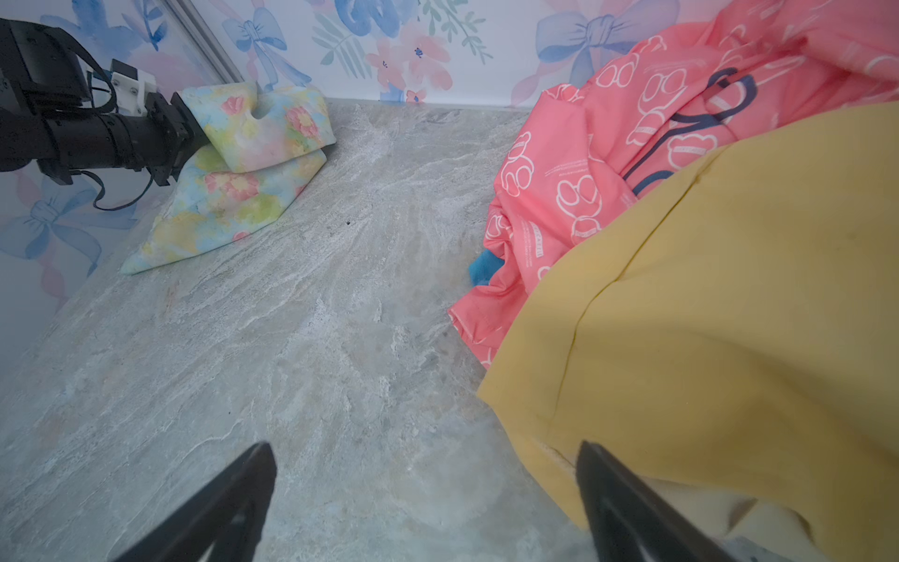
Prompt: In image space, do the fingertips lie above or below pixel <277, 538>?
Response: above

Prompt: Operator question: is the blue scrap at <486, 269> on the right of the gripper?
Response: yes

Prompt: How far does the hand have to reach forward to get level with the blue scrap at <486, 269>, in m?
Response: 0.234 m

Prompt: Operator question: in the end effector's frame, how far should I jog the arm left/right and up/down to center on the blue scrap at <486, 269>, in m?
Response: right: 0.066 m and down: 0.049 m

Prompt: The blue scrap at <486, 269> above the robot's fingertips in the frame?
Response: yes

